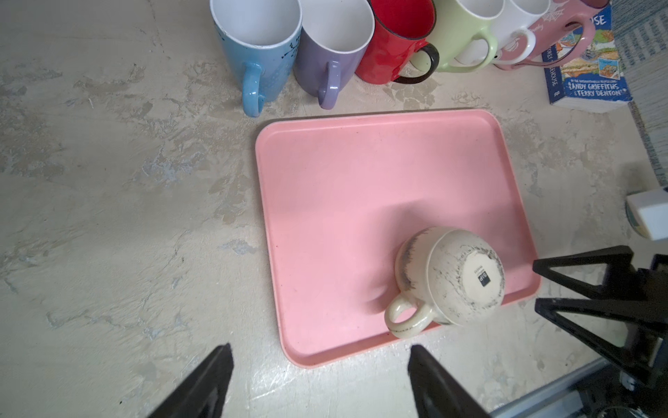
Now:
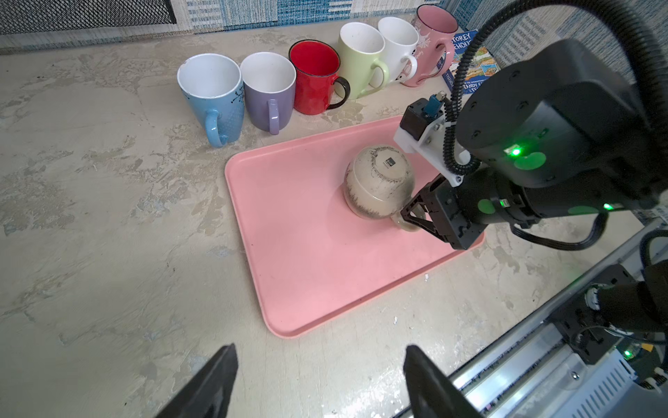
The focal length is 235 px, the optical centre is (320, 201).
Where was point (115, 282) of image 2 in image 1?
[113, 262]
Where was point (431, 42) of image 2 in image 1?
[563, 15]
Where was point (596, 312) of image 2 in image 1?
[627, 392]
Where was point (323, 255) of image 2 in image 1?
[355, 274]
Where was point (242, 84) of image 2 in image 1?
[300, 31]
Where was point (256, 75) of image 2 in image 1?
[318, 15]
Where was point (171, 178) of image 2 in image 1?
[187, 139]
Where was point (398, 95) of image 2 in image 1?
[483, 79]
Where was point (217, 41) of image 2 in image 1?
out of view
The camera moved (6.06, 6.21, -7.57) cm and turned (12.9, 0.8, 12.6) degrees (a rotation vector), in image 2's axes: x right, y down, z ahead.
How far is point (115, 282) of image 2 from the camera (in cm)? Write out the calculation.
Match in image 1: (113, 262)
Lens distortion: small
Without the rotation = (113, 262) rotated by (-12.9, -0.8, -12.6) degrees = (109, 376)
Parallax in y = 376 − 282 = 94 px
Pixels from centre = 376 − 201 = 175 px
Depth = (focal length × move down − pixels from centre × move ahead) ÷ parallax = (235 × 6.21 − 175 × (-7.57)) ÷ 94 = (1459.35 − (-1324.75)) ÷ 94 = 2784.1 ÷ 94 = 29.6 cm
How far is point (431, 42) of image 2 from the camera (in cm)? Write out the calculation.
Match in image 1: (563, 15)
Lens distortion: small, but non-square pixels can throw off triangulation
Depth ≈ 44.6 cm
